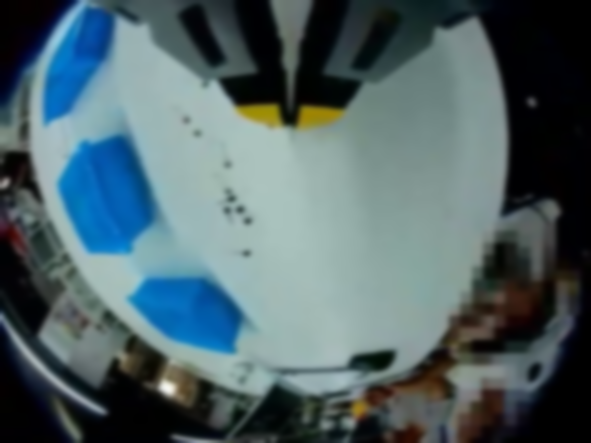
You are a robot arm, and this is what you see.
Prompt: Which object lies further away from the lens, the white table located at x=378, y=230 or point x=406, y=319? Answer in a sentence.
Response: Point x=406, y=319 is further away.

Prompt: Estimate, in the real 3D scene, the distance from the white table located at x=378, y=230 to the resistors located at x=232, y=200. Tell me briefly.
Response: 12.4 cm or so.

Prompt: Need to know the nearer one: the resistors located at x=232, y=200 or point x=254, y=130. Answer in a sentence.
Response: Pretty sure it's point x=254, y=130.

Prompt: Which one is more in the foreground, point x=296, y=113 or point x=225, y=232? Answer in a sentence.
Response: Point x=296, y=113 is the nearer one.

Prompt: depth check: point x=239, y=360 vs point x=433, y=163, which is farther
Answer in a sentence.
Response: That's point x=239, y=360.

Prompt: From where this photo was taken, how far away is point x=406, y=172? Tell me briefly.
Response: Roughly 12.5 cm.

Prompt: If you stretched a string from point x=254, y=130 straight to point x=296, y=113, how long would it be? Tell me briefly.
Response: Around 5.2 cm.

